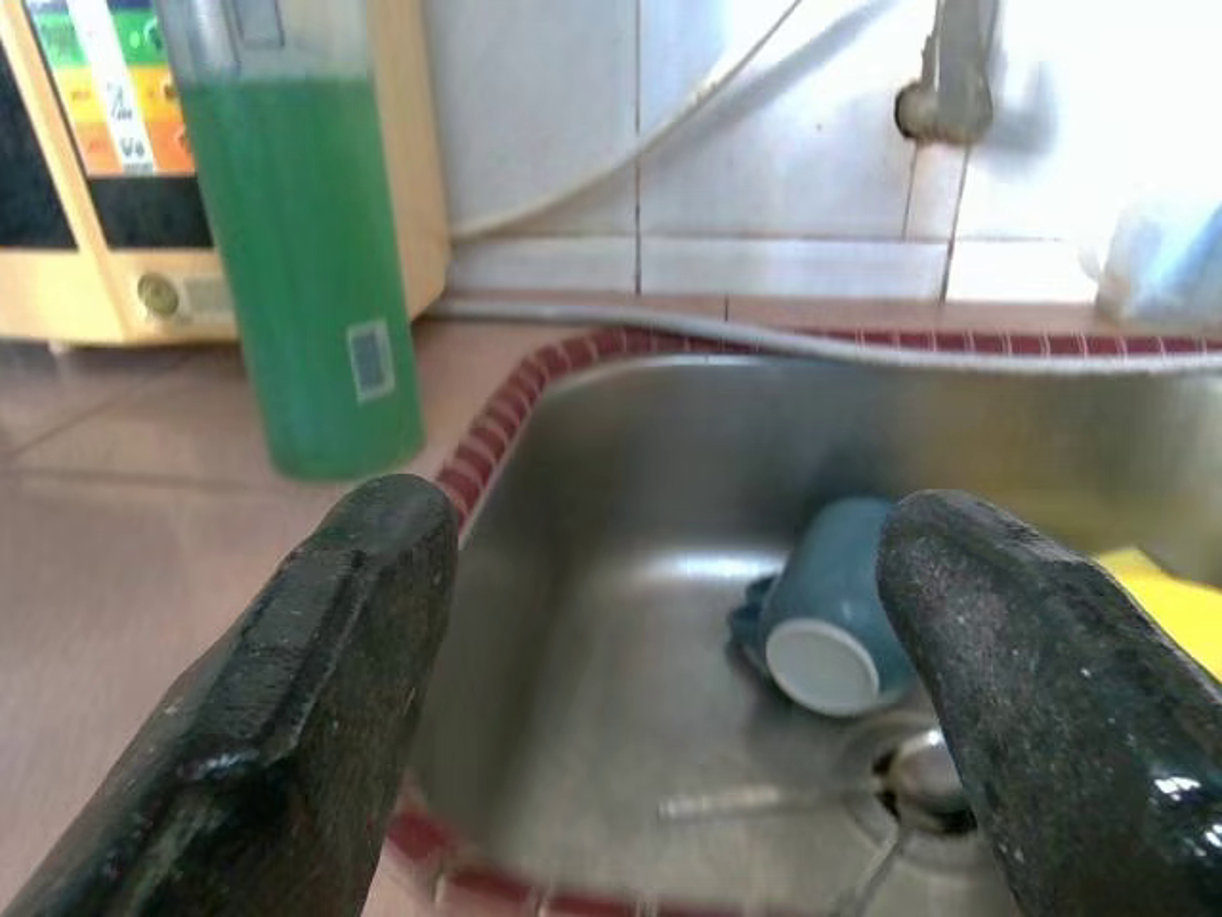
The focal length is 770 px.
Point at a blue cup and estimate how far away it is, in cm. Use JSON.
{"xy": [812, 625], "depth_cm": 35.5}
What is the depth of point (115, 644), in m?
0.204
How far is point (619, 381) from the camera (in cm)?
41.2
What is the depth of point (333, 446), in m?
0.274
